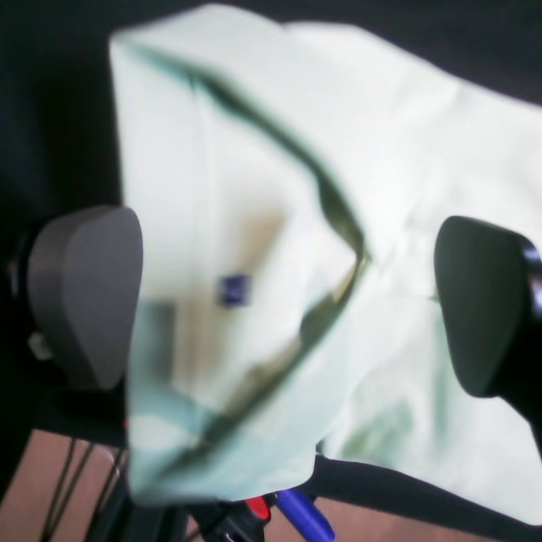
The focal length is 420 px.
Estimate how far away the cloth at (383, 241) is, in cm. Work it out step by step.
True span ≈ 21.7 cm
Edge pixels: (371, 462), (395, 47)
Span in the image = √((395 - 371)² + (462 - 47)²) = 416 px
Depth = focal length · true span / span in the image = 420 · 21.7 / 416 = 21.9 cm
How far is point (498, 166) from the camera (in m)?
0.23
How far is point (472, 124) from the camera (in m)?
0.22
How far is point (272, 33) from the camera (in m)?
0.20
